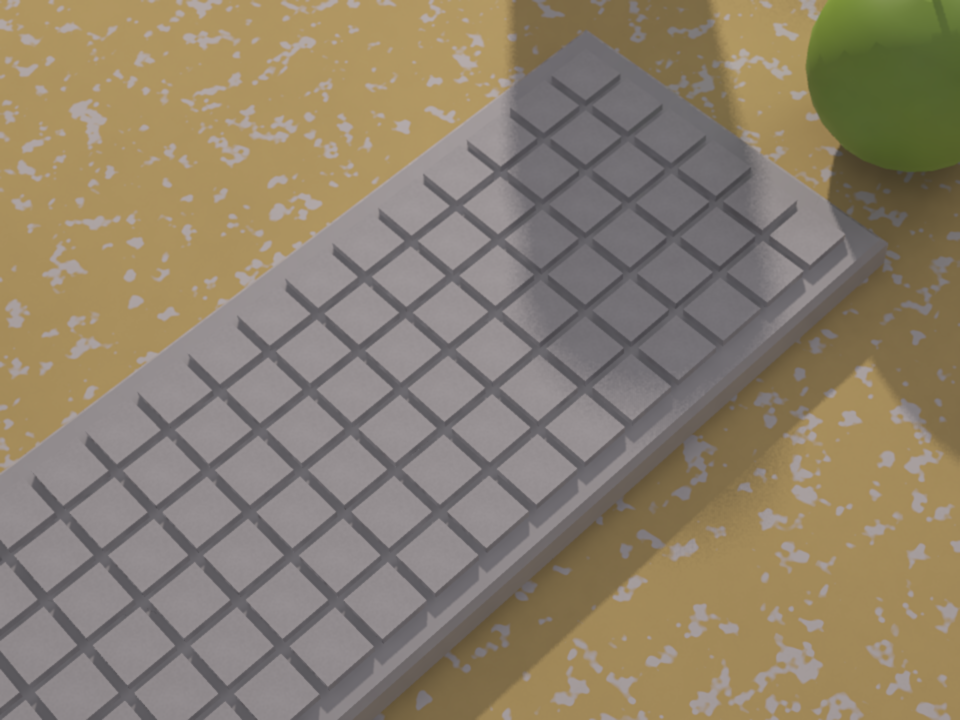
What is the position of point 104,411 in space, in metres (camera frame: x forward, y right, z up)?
(0.494, -0.111, -0.015)

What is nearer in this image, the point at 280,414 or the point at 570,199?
the point at 280,414

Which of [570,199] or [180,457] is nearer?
[180,457]

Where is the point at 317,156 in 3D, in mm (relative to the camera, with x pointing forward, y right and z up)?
(560, -54, 68)

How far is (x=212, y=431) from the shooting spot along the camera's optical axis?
1.589ft

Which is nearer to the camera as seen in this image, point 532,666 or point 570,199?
point 532,666

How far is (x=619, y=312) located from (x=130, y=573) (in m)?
0.160

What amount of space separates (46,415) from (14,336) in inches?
1.31

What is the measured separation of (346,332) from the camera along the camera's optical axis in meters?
0.500

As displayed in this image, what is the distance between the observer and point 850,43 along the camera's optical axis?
0.500 m

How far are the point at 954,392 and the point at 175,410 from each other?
0.751 ft

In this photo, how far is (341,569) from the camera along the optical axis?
457 millimetres

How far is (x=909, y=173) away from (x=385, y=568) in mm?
217

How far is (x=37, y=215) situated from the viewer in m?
0.555

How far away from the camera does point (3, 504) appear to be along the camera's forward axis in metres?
0.476

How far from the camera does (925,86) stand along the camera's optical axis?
1.610ft

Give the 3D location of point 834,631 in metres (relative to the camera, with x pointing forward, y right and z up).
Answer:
(0.455, 0.096, -0.074)

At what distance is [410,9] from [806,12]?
5.46 inches

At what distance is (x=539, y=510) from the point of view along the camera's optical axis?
0.466 meters

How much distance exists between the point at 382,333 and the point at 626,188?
9.0 centimetres

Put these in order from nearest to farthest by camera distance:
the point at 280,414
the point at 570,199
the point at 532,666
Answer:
the point at 532,666 → the point at 280,414 → the point at 570,199

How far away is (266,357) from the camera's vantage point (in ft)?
1.642

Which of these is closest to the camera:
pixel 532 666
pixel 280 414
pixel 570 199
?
pixel 532 666
